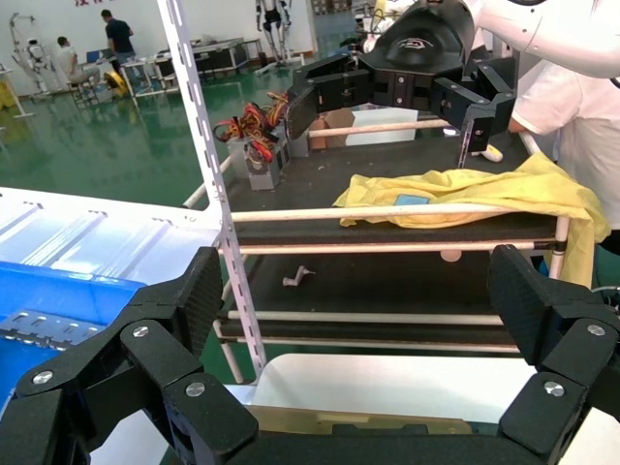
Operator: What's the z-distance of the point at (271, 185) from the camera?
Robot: 1.451 meters
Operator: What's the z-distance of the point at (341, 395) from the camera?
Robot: 0.717 meters
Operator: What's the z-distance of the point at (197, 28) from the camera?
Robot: 6.225 meters
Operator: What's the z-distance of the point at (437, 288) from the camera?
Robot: 1.451 meters
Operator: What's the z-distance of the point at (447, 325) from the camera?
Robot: 1.340 meters
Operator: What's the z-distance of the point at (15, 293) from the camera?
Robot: 0.488 meters
